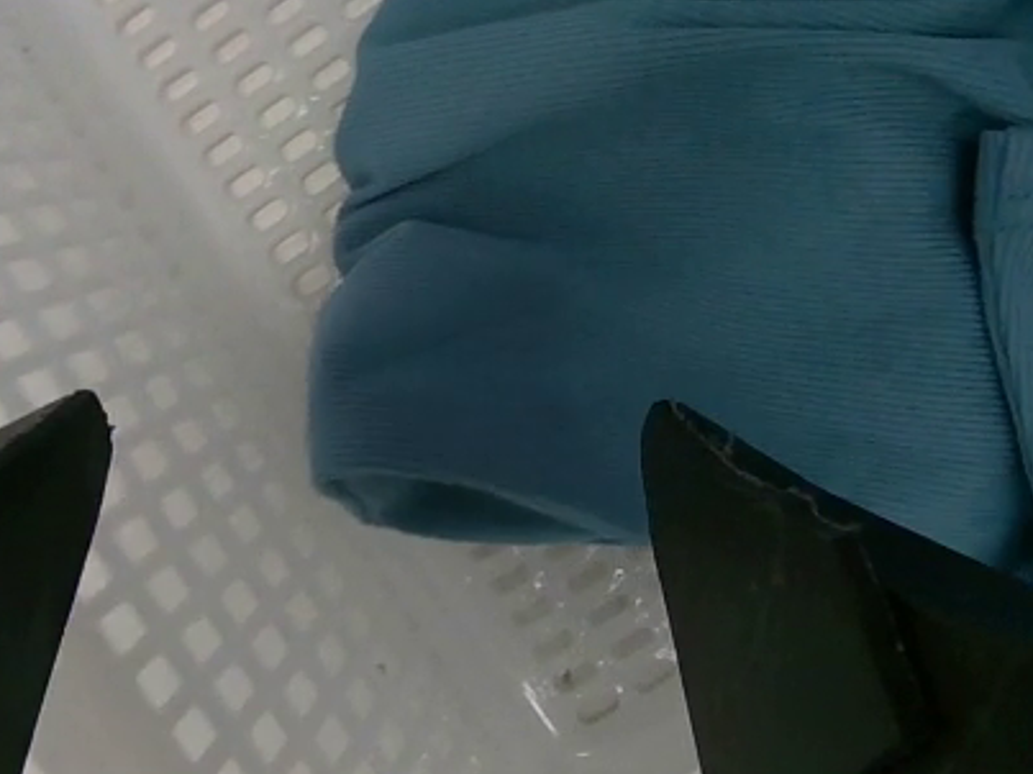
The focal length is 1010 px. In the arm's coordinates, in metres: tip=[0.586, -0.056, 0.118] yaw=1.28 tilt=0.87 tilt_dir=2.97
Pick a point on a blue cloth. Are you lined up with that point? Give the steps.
Blue cloth: pixel (790, 101)
Going straight down, the gripper lands at: (399, 406)
Gap right in the picture ≈ 0.071 m
Gap up in the picture ≈ 0.057 m
Picture right, in the arm's axes = (cos(yaw), sin(yaw)) = (cos(1.28), sin(1.28)) = (0.287, 0.958)
Picture up, in the arm's axes = (-sin(yaw), cos(yaw)) = (-0.958, 0.287)
Move = gap right * picture right + gap up * picture up = 0.071 * (0.287, 0.958) + 0.057 * (-0.958, 0.287) = (-0.034, 0.084) m
New position = tip + move = (0.586, -0.056) + (-0.034, 0.084) = (0.552, 0.028) m
Length of the move = sqrt((-0.034)^2 + 0.084^2) = 0.091 m
Lined up (within 0.02 m)? 0.091 >= 0.02, so no
